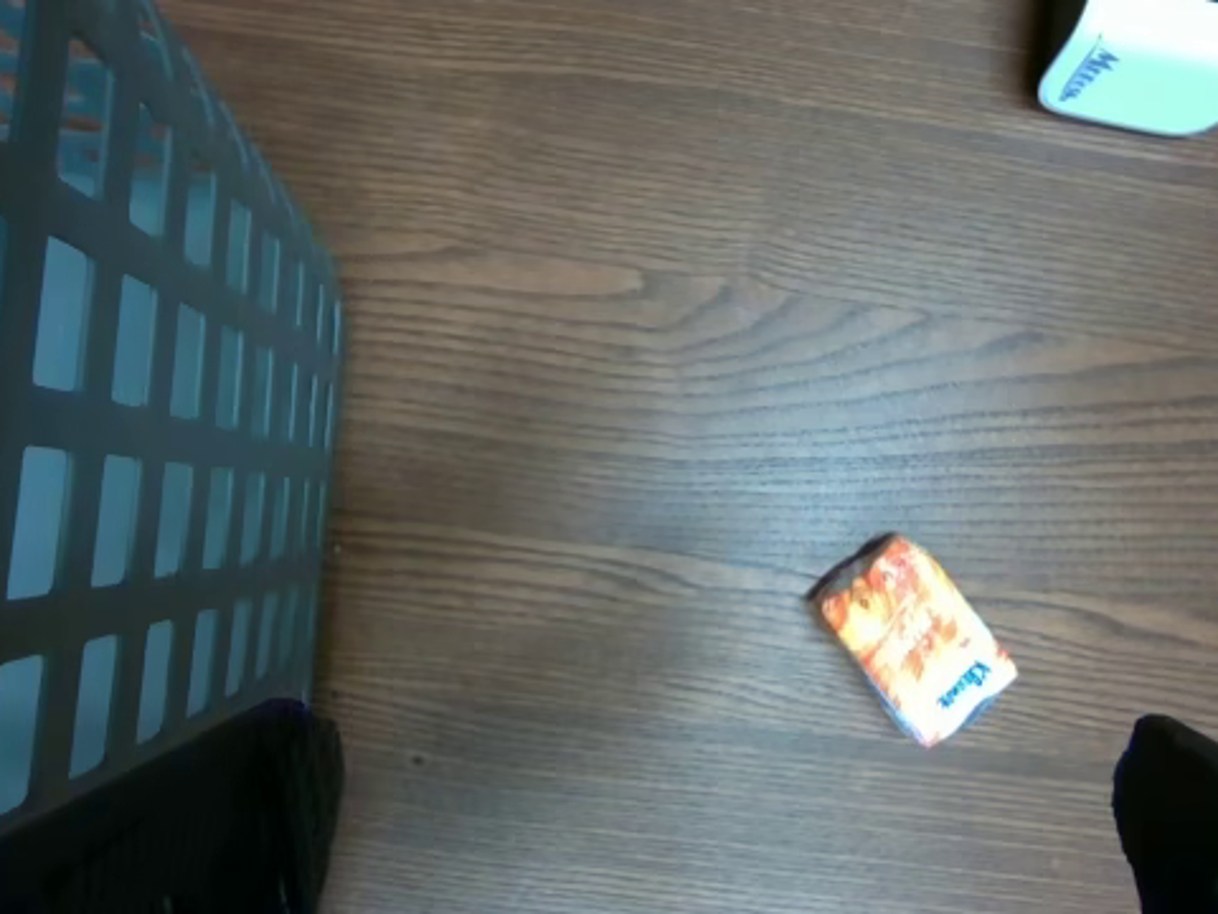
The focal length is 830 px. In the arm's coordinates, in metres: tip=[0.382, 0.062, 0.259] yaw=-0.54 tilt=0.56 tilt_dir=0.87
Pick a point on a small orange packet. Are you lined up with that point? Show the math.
Small orange packet: at (935, 661)
Where the gripper would land: (657, 593)
Gap right in the picture ≈ 0.114 m
Gap up in the picture ≈ -0.025 m
Picture right, in the arm's axes = (cos(yaw), sin(yaw)) = (cos(-0.54), sin(-0.54)) = (0.858, -0.514)
Picture up, in the arm's axes = (-sin(yaw), cos(yaw)) = (0.514, 0.858)
Move = gap right × picture right + gap up × picture up = 0.114 × (0.858, -0.514) + (-0.025) × (0.514, 0.858) = (0.085, -0.080) m
Goal = tip + move = (0.382, 0.062) + (0.085, -0.080) = (0.467, -0.018) m
Length of the move = √(0.085² + (-0.080)²) = 0.117 m
Lined up (within 0.02 m)? 0.117 ≥ 0.02, so no
